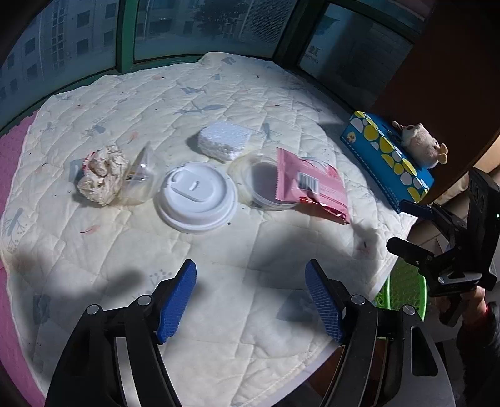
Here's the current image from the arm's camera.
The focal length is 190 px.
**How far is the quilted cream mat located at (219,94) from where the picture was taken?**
35.5 centimeters

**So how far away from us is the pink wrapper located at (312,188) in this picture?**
22.5 centimeters

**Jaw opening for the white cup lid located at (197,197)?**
8.7 centimeters

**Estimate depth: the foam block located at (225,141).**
23.8 centimeters

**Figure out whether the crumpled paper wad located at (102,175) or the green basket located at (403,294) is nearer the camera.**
The crumpled paper wad

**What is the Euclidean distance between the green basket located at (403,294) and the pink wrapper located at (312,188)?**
50.7 centimeters

